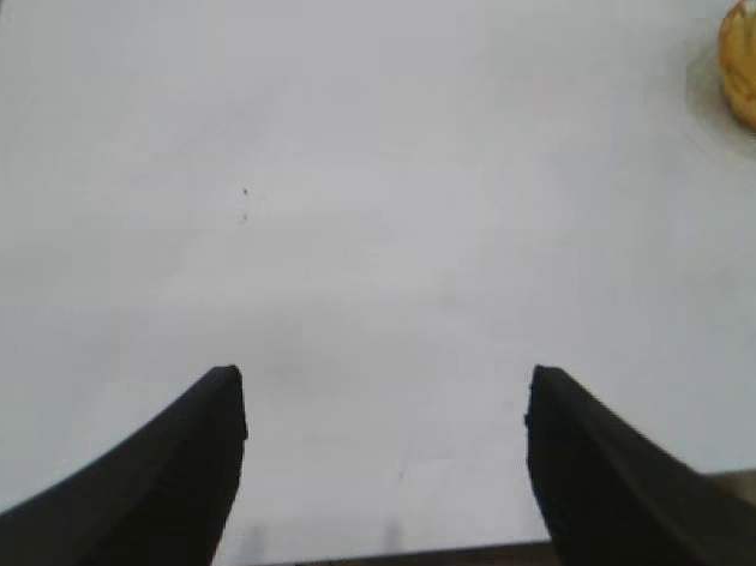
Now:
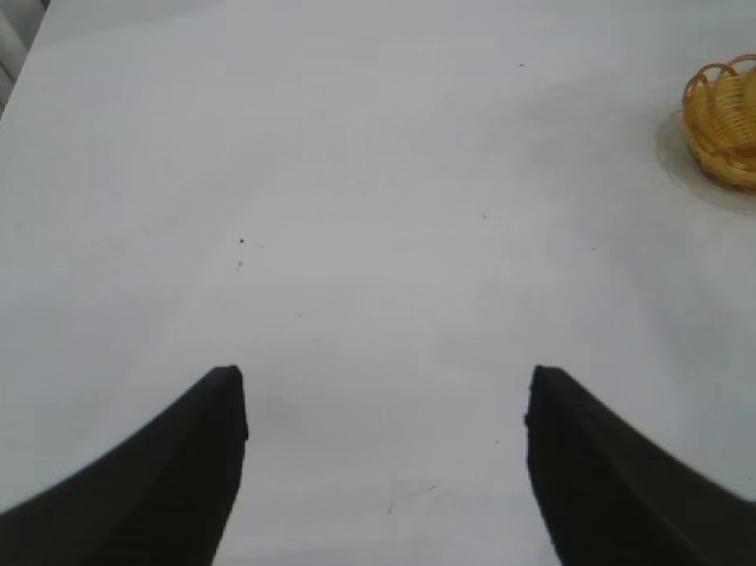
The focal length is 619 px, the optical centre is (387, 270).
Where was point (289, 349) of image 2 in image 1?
[293, 308]
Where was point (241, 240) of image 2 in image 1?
[245, 190]
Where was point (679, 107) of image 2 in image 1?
[713, 42]
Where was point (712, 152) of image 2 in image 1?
[747, 95]
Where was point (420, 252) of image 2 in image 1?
[430, 204]
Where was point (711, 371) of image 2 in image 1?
[732, 333]
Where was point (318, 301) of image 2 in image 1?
[323, 257]
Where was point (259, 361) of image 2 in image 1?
[262, 320]
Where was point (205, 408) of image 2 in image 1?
on the gripper
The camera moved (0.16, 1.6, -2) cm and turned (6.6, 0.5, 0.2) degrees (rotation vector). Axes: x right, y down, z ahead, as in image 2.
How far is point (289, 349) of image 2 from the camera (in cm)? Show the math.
Same point in image 1: (293, 308)
Lens distortion: small
Corrected for the turn = (293, 308) rotated by (-6.6, -0.5, -0.2) degrees = (286, 381)
Disparity in y = 381 - 349 = 32 px
Pixels from centre = 381 - 270 = 111 px
Depth = (focal length × move down - pixels from centre × move ahead) / disparity = (619 × 1.6 - 111 × (-2)) / 32 = (990.4 - (-222)) / 32 = 1212.4 / 32 = 37.9 cm
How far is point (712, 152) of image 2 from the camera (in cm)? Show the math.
Same point in image 1: (747, 95)
Lens distortion: small
Corrected for the turn = (747, 95) rotated by (-6.6, -0.5, -0.2) degrees = (730, 169)
Disparity in x = 730 - 712 = 18 px
Pixels from centre = 730 - 387 = 343 px
Depth = (focal length × move right - pixels from centre × move ahead) / disparity = (619 × 0.16 - 343 × (-2)) / 18 = (99.04 - (-686)) / 18 = 785.04 / 18 = 43.6 cm
